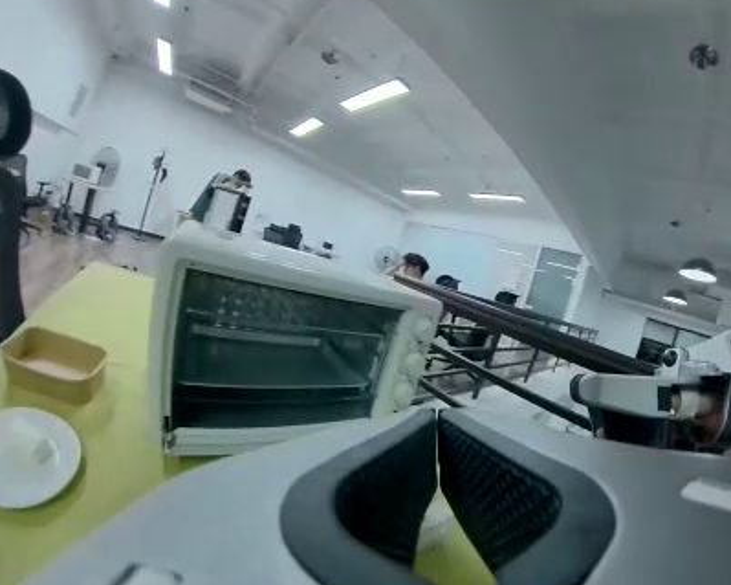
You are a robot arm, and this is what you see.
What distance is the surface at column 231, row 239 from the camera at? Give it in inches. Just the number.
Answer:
14.8
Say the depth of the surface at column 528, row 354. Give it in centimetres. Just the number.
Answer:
286.6
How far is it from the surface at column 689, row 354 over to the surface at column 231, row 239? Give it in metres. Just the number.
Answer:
0.558
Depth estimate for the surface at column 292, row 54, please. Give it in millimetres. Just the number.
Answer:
3241
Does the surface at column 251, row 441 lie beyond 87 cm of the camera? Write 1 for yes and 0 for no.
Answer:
0
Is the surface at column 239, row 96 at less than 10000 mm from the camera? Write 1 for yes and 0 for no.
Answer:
1
